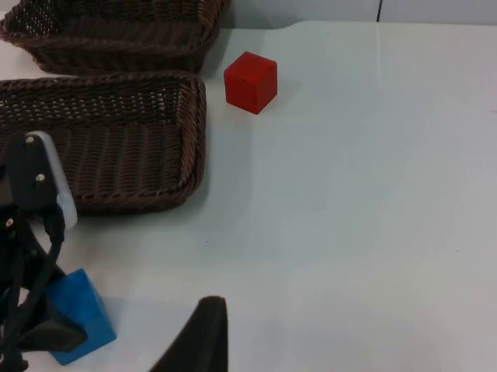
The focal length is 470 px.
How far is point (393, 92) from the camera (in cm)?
60.8
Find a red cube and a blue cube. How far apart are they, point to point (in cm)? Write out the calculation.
Red cube: at (250, 81), depth ≈ 55.9 cm
Blue cube: at (74, 314), depth ≈ 37.6 cm
Offset across the image ≈ 26.9 cm
Depth offset = 55.9 - 37.6 = 18.3 cm
Distance = √(offset across the image² + depth offset²) = √(26.9² + 18.3²) = 32.5 cm
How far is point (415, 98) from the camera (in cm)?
59.8
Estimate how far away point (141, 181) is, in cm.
51.0
